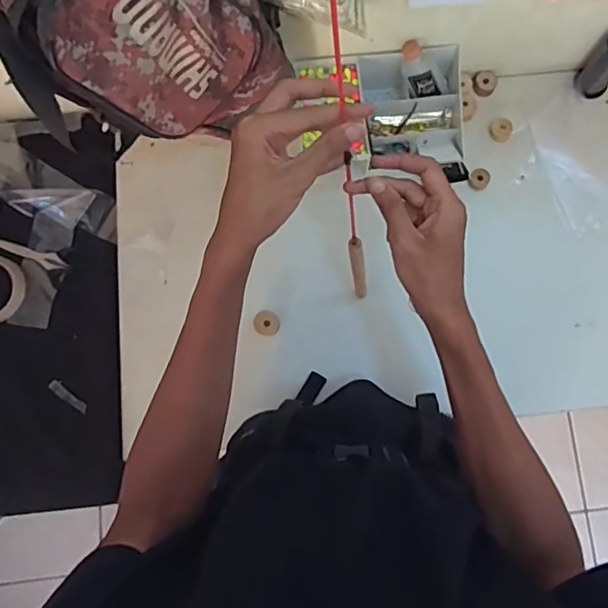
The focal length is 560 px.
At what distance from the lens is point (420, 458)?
52.7 cm

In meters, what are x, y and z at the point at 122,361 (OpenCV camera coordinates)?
(-0.243, 0.073, 0.793)

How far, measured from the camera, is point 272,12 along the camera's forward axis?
1.823ft

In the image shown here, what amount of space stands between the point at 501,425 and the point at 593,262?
1.417 feet

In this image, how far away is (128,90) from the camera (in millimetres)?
433

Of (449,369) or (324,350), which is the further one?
(324,350)

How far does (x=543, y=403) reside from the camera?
76.5 centimetres

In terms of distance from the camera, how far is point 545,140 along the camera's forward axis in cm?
76.8

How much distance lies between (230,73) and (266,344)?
0.373m

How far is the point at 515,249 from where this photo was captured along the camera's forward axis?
31.61 inches

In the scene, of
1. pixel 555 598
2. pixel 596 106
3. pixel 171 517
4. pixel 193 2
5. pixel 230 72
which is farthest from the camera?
pixel 596 106

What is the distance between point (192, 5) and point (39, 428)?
0.597m

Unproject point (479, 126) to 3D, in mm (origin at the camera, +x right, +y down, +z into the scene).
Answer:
(264, -266, 789)

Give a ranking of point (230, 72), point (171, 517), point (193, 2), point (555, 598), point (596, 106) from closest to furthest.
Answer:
point (555, 598)
point (193, 2)
point (171, 517)
point (230, 72)
point (596, 106)

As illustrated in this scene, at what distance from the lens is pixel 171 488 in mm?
447

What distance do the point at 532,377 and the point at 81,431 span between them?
616 mm

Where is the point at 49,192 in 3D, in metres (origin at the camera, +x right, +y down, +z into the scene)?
(-0.353, -0.159, 0.796)

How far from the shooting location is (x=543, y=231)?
0.781 metres

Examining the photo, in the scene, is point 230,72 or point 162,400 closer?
point 162,400

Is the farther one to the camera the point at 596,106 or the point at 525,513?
the point at 596,106

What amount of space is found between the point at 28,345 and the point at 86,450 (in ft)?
0.523

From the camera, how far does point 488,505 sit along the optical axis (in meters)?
0.450

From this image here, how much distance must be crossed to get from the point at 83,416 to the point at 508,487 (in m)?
0.560
